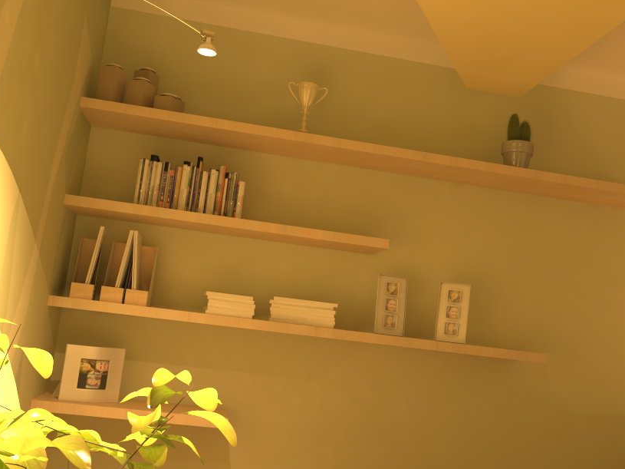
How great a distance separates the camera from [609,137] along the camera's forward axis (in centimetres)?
345

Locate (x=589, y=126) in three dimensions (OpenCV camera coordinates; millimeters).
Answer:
(1392, -544, 3433)

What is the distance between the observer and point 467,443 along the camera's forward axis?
10.3 feet

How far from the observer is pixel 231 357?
3.01 metres

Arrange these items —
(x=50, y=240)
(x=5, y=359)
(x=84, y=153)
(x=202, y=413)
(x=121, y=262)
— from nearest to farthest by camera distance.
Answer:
1. (x=5, y=359)
2. (x=202, y=413)
3. (x=50, y=240)
4. (x=121, y=262)
5. (x=84, y=153)

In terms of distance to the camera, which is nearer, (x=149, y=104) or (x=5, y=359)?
(x=5, y=359)

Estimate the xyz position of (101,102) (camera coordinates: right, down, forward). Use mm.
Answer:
(-850, -531, 2745)

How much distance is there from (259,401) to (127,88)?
4.78ft

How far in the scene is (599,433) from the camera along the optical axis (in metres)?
3.26

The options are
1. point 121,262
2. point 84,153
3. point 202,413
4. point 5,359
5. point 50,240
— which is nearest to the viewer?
point 5,359

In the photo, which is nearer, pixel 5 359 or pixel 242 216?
pixel 5 359

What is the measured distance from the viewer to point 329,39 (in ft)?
10.7

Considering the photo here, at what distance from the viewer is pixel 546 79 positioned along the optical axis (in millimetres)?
3422

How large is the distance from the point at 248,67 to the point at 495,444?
82.9 inches

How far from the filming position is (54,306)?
2.77 meters

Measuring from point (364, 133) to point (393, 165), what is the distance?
0.82 feet

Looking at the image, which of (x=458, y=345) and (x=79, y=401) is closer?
(x=79, y=401)

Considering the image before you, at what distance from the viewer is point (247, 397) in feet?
9.86

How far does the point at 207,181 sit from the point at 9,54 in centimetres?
114

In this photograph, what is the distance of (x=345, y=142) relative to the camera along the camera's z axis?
2896 mm

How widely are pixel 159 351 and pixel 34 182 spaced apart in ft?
3.43

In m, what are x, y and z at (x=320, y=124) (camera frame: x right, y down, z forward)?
(0.04, -0.51, 3.20)

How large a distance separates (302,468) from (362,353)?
1.88 feet
